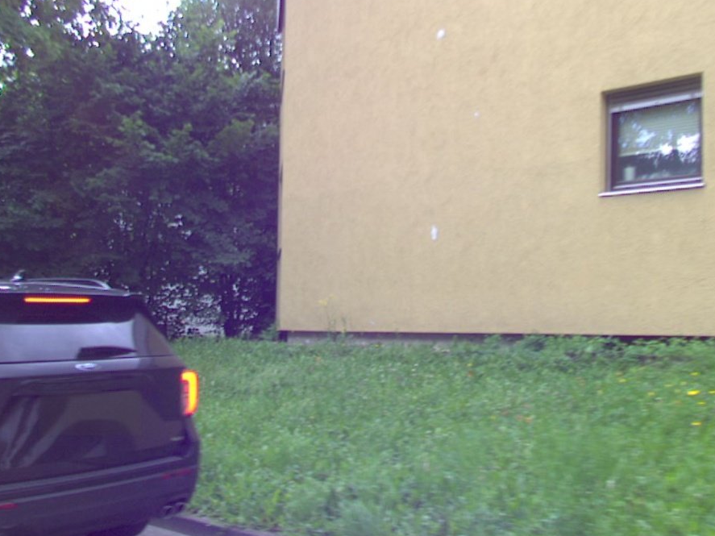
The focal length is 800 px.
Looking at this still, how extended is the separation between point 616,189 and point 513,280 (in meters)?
1.54

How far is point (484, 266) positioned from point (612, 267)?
156cm

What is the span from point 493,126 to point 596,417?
463cm

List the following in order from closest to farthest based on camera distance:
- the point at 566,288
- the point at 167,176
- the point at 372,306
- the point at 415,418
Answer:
the point at 415,418 → the point at 566,288 → the point at 372,306 → the point at 167,176

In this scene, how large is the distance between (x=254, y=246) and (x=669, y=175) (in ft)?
27.0

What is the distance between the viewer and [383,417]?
691 centimetres

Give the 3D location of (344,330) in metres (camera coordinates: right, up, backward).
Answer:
(-0.16, -0.75, -9.89)

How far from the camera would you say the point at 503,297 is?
9557mm

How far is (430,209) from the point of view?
10321 millimetres

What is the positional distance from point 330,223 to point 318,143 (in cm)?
116

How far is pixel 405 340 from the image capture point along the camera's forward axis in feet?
34.7

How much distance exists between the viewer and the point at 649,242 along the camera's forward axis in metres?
8.52

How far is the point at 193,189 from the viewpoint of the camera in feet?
50.3

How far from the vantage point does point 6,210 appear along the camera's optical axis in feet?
45.2

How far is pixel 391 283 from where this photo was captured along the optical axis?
10.6m

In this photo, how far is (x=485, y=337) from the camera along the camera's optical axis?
385 inches

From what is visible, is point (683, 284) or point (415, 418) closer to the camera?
point (415, 418)

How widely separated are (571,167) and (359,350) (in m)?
3.26

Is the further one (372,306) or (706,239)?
(372,306)

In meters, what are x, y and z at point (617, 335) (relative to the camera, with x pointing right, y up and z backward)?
(2.79, -0.71, -8.74)

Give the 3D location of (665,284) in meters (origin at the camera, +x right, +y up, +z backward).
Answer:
(3.14, -0.17, -8.35)

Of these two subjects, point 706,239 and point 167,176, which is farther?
point 167,176

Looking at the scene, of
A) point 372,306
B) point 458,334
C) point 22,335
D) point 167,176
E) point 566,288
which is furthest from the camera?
point 167,176
